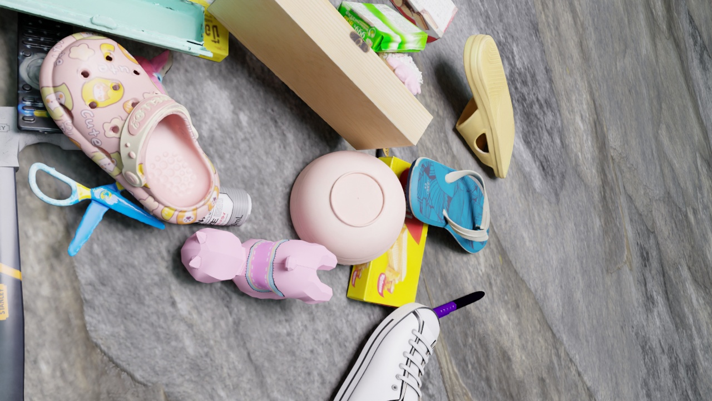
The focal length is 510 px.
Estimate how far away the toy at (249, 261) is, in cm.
55.7
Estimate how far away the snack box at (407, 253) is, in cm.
71.4
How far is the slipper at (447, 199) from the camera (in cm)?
75.4
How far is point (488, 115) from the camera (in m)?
0.822
